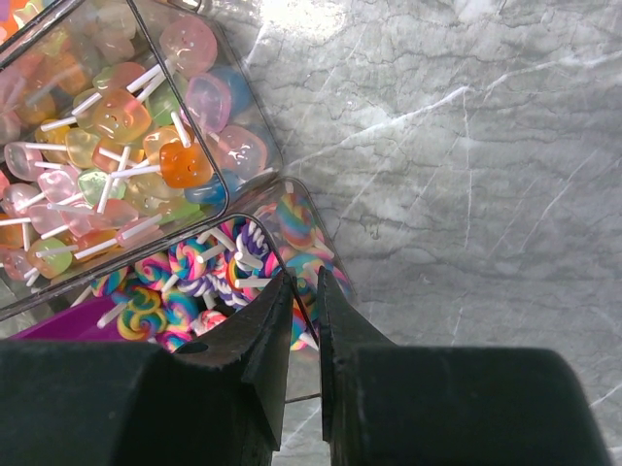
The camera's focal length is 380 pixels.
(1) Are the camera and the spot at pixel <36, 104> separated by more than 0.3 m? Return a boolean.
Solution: false
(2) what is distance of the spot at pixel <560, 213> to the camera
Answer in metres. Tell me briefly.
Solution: Somewhere near 0.159 m.
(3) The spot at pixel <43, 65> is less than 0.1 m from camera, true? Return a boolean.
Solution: false
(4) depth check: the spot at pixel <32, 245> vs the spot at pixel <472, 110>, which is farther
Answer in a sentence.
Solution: The spot at pixel <32, 245> lies farther out.
